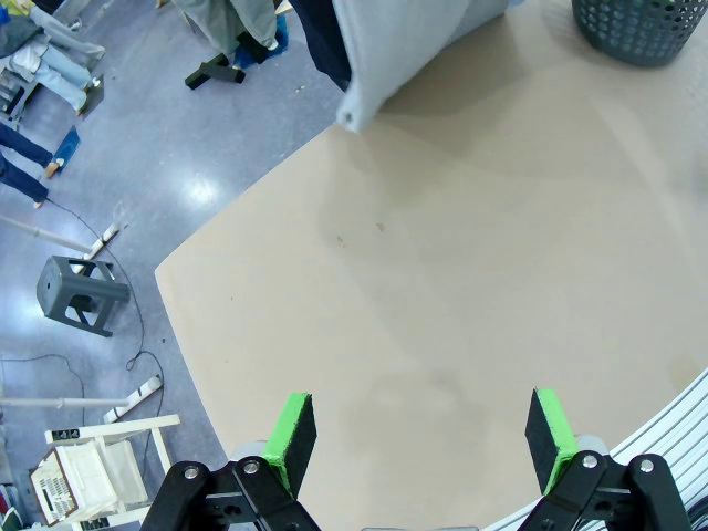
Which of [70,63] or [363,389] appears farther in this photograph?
[70,63]

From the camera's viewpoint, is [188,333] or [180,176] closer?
[188,333]

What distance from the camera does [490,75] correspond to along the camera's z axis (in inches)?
20.02

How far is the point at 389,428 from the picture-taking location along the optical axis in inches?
18.48

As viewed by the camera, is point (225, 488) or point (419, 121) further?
point (419, 121)

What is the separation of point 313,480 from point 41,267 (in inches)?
113.34

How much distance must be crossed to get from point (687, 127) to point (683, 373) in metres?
0.335

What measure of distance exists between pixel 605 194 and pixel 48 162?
3.306 meters

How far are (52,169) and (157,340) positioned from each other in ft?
6.113

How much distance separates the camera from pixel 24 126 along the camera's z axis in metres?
3.034

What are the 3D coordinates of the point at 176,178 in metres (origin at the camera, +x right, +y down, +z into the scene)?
(-0.912, -0.479, 1.883)

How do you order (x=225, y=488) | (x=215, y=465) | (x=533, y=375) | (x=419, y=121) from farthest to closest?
(x=215, y=465) > (x=419, y=121) > (x=533, y=375) > (x=225, y=488)

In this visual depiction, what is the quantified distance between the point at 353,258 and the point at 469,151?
212 millimetres

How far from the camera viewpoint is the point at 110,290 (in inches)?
67.91

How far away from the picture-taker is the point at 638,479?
0.069m

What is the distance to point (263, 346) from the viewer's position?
21.58 inches

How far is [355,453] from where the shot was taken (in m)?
0.477

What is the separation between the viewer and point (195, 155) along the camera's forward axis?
1.870 metres

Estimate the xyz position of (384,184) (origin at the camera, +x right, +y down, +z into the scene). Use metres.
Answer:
(0.041, -0.119, 0.533)

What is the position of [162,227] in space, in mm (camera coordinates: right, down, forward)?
(-967, -225, 1854)

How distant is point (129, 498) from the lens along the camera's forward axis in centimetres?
138.7

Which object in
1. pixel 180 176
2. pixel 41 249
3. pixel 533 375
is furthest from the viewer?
pixel 41 249

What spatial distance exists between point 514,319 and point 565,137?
0.250 m
